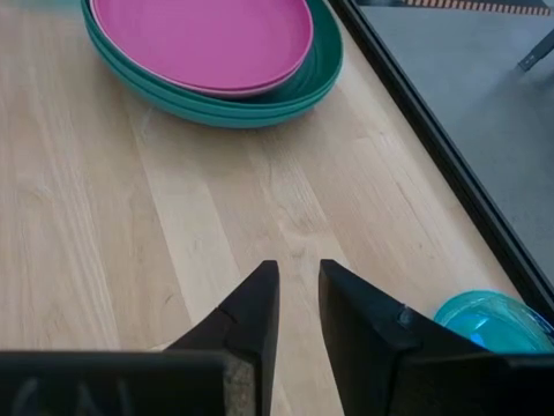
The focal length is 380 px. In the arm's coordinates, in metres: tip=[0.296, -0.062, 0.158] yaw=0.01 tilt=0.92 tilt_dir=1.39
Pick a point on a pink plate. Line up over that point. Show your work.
Pink plate: at (221, 46)
Spot straight below the gripper: (214, 365)
Gap right in the image ~ -0.017 m
Gap up in the image ~ 0.282 m
Image right, in the arm's axes = (cos(yaw), sin(yaw)) = (cos(0.01), sin(0.01)) = (1.000, 0.010)
Image up, in the arm's axes = (-sin(yaw), cos(yaw)) = (-0.010, 1.000)
Move = gap right * image right + gap up * image up = -0.017 * (1.000, 0.010) + 0.282 * (-0.010, 1.000) = (-0.020, 0.282) m
Target = tip + move = (0.296, -0.062) + (-0.020, 0.282) = (0.276, 0.220) m
Distance to move = sqrt((-0.020)**2 + 0.282**2) = 0.283 m
Lined up to begin with (within 0.02 m)? 0.283 >= 0.02, so no
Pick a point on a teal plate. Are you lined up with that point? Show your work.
Teal plate: at (483, 316)
Spot straight below the gripper: (214, 365)
Gap right in the image ~ 0.232 m
Gap up in the image ~ 0.047 m
Image right, in the arm's axes = (cos(yaw), sin(yaw)) = (cos(0.01), sin(0.01)) = (1.000, 0.010)
Image up, in the arm's axes = (-sin(yaw), cos(yaw)) = (-0.010, 1.000)
Move = gap right * image right + gap up * image up = 0.232 * (1.000, 0.010) + 0.047 * (-0.010, 1.000) = (0.232, 0.049) m
Target = tip + move = (0.296, -0.062) + (0.232, 0.049) = (0.528, -0.013) m
Distance to move = sqrt(0.232**2 + 0.049**2) = 0.237 m
Lined up (within 0.02 m)? 0.237 >= 0.02, so no
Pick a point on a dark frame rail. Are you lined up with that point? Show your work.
Dark frame rail: at (537, 290)
Spot straight below the gripper: (214, 365)
Gap right in the image ~ 0.292 m
Gap up in the image ~ 0.071 m
Image right, in the arm's axes = (cos(yaw), sin(yaw)) = (cos(0.01), sin(0.01)) = (1.000, 0.010)
Image up, in the arm's axes = (-sin(yaw), cos(yaw)) = (-0.010, 1.000)
Move = gap right * image right + gap up * image up = 0.292 * (1.000, 0.010) + 0.071 * (-0.010, 1.000) = (0.291, 0.074) m
Target = tip + move = (0.296, -0.062) + (0.291, 0.074) = (0.587, 0.012) m
Distance to move = sqrt(0.291**2 + 0.074**2) = 0.300 m
Lined up (within 0.02 m)? 0.300 >= 0.02, so no
